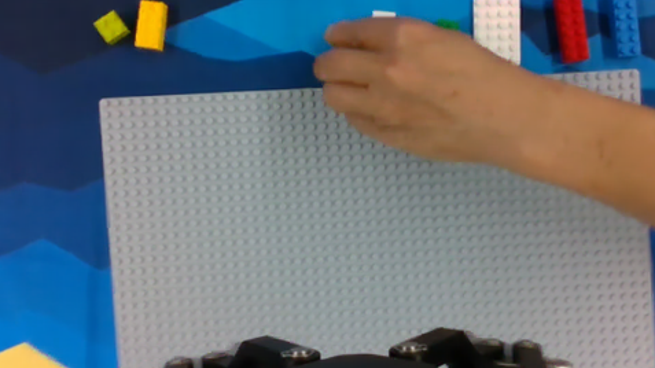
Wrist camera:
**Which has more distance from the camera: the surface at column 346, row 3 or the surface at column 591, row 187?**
surface at column 346, row 3

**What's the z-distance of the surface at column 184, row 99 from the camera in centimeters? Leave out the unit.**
44.6

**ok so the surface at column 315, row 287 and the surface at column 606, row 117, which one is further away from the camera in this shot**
surface at column 315, row 287

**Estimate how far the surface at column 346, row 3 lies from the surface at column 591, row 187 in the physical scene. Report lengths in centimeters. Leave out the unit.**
21.5

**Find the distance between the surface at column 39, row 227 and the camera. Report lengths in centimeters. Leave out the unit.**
45.4

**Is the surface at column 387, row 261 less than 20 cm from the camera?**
No.

